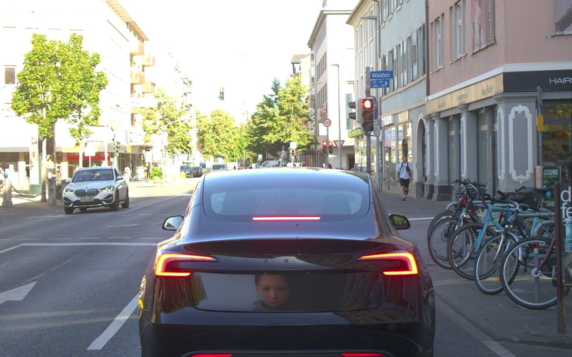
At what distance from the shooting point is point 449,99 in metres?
36.4

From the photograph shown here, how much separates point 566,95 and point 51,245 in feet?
47.4

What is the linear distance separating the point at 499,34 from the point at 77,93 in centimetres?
2144

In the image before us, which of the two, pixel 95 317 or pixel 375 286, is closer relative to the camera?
pixel 375 286

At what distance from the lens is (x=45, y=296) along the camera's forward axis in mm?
11600

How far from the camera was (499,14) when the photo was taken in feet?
94.5

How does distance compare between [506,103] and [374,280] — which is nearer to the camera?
[374,280]

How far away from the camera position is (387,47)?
56.4 meters

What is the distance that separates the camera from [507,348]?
27.0ft

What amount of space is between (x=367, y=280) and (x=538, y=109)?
22.4 m

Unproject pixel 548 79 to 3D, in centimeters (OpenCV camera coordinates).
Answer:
(695, -250, 2685)

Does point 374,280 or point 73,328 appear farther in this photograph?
point 73,328

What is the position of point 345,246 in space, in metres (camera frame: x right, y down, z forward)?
(0.35, 0.40, 5.74)

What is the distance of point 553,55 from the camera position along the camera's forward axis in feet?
88.3

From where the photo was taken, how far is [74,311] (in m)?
10.4

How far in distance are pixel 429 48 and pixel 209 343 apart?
37321mm

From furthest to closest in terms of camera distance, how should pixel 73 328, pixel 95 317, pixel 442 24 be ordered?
pixel 442 24
pixel 95 317
pixel 73 328

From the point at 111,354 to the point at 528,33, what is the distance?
21220 millimetres

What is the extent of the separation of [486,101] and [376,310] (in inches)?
1017

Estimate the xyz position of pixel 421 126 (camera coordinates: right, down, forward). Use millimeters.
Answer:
(5902, -2067, 43856)

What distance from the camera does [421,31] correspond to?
42.8m

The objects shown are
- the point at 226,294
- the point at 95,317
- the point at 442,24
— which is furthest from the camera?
the point at 442,24

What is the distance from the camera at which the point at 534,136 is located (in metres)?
27.0
